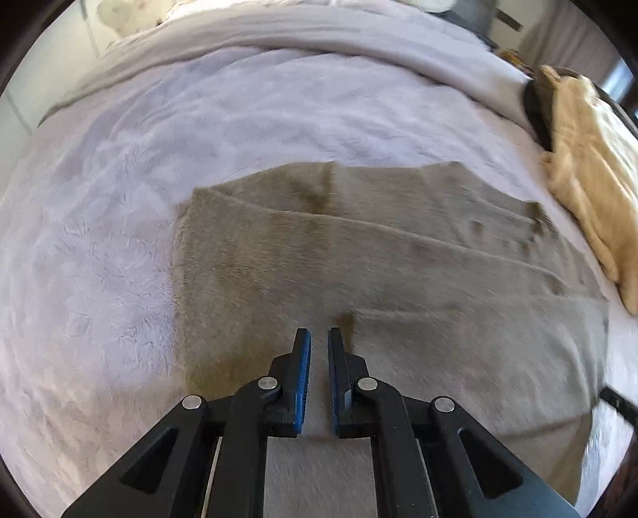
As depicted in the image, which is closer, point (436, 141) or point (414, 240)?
point (414, 240)

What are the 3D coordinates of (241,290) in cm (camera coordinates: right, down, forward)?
(-4.5, 1.3, 14.0)

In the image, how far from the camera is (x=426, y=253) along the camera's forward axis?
0.494 feet

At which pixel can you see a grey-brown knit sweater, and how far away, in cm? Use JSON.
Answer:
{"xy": [398, 271], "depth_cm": 14.6}

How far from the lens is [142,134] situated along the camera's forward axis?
17.7cm

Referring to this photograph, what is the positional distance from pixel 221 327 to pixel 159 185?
129mm

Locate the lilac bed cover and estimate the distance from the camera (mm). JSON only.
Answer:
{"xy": [199, 119], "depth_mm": 186}

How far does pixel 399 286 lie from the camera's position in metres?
0.143

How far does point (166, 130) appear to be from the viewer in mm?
180

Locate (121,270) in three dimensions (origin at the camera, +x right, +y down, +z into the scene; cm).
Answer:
(-14.6, 0.2, 13.9)

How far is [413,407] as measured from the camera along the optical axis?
0.070 m

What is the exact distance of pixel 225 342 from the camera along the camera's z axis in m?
0.130

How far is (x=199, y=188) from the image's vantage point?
0.529ft

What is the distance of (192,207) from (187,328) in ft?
0.283

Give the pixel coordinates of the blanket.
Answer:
[589, 179]

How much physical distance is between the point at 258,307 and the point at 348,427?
8.8 cm

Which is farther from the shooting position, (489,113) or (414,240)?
(489,113)

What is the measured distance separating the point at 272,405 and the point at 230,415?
0.016 metres

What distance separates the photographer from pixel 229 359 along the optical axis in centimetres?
12.7

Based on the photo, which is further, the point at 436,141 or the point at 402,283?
the point at 436,141
